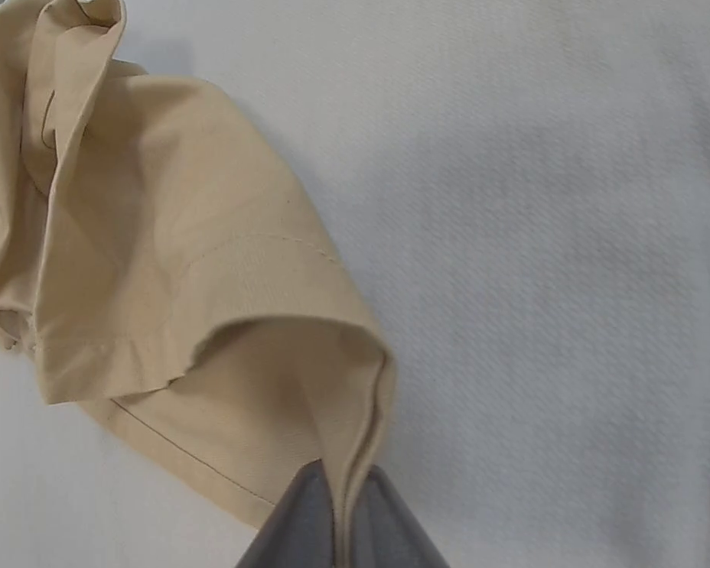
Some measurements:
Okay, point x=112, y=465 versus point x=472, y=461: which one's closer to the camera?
point x=472, y=461

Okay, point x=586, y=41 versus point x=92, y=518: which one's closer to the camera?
point x=586, y=41

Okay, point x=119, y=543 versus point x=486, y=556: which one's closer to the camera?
point x=486, y=556

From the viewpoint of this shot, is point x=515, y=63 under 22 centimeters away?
yep

